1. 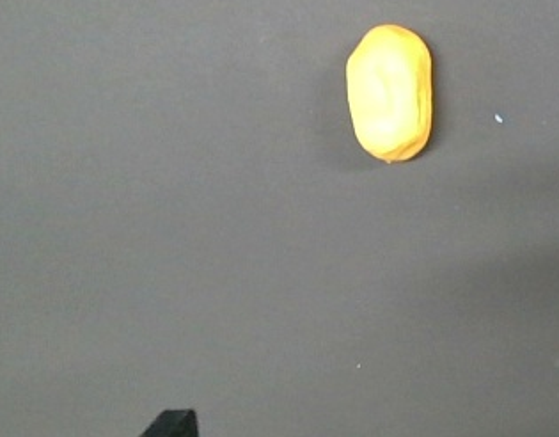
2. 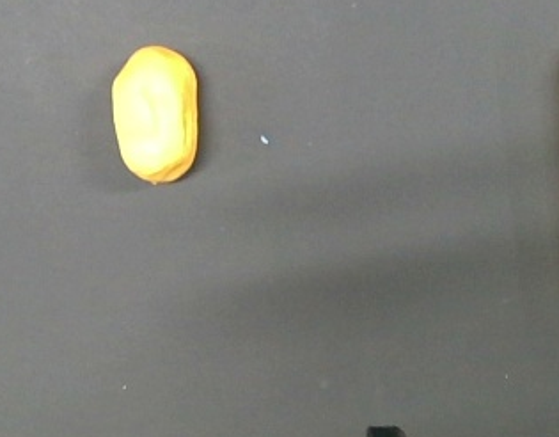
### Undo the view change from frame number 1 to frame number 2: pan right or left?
left

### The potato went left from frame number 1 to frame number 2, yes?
yes

